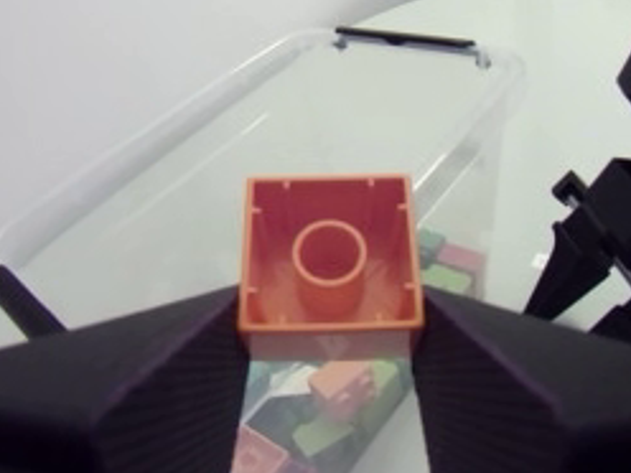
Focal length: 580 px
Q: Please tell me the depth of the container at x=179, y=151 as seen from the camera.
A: approximately 14.0 in
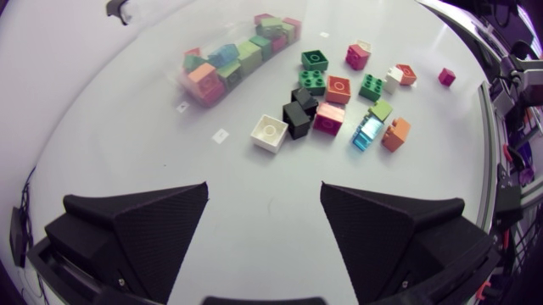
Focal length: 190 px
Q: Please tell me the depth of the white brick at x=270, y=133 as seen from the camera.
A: approximately 9.1 in
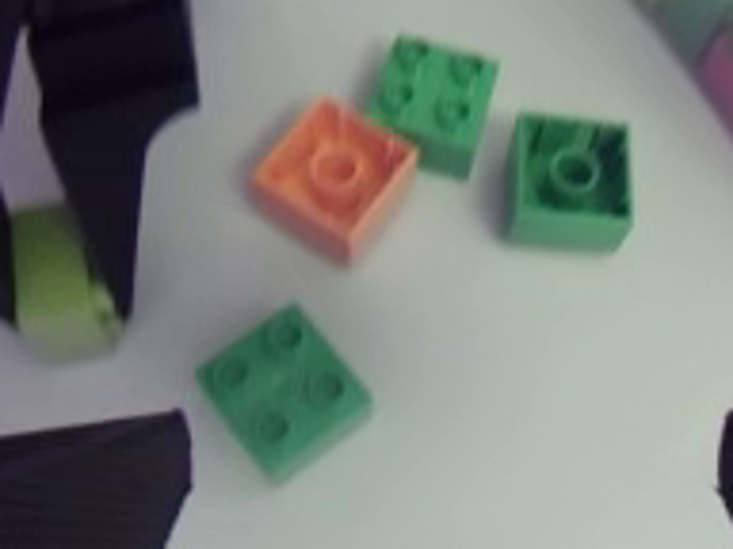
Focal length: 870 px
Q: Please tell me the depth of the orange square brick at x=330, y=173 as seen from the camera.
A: approximately 9.2 in
